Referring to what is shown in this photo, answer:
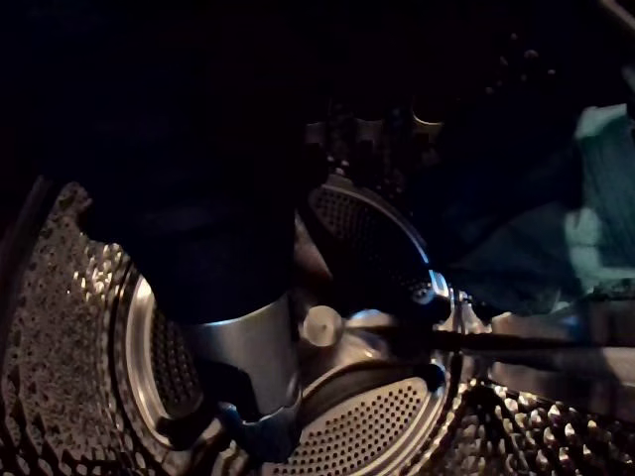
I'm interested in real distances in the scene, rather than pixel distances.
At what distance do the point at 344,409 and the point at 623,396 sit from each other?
0.426 meters

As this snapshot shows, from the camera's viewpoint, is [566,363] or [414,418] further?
[414,418]

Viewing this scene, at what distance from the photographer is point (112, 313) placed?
0.407 metres

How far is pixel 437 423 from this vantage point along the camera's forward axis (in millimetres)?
477

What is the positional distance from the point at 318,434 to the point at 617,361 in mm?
459

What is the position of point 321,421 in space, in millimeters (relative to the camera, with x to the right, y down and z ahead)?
(21, 285, 490)

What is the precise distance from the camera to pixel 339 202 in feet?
1.733

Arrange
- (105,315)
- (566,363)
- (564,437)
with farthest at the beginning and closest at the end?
(105,315), (564,437), (566,363)

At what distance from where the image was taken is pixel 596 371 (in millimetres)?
129

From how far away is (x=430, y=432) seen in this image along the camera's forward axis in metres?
0.476

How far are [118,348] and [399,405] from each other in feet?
1.427

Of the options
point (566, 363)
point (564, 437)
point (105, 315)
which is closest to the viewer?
point (566, 363)

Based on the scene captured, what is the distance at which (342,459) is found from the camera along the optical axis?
18.51 inches

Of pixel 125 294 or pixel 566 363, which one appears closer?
pixel 566 363

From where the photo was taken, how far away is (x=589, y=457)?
26.6 cm

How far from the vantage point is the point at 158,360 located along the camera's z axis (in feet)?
1.415

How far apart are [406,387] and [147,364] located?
0.404 m

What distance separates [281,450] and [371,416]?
41.0cm

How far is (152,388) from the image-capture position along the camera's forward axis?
42.6 cm

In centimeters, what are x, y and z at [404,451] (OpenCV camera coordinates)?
(14.9, 31.9, 46.6)

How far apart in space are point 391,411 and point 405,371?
66 millimetres

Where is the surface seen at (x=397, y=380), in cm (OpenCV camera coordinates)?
(14.8, 22.1, 50.0)

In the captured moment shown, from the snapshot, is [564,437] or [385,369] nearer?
[564,437]
